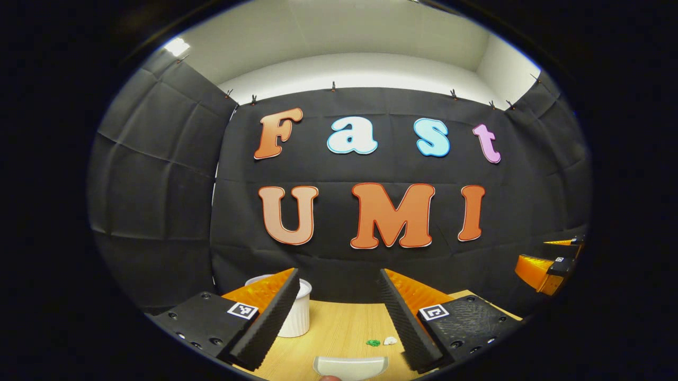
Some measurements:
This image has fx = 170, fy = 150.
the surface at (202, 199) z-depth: 0.69 metres.
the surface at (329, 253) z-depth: 0.67 metres.
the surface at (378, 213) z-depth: 0.67 metres.
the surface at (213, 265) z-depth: 0.67 metres.
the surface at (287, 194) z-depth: 0.75 metres.
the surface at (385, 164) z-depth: 0.73 metres.
